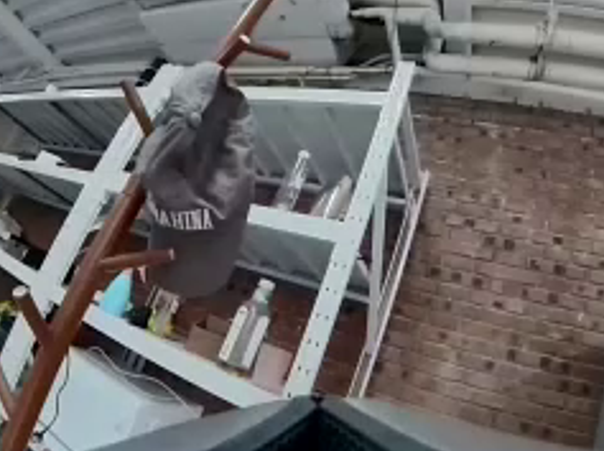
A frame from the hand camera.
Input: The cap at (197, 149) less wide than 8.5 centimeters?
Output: nope
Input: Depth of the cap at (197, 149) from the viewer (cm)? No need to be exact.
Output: approx. 39 centimeters
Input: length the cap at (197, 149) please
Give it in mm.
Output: approx. 276 millimeters
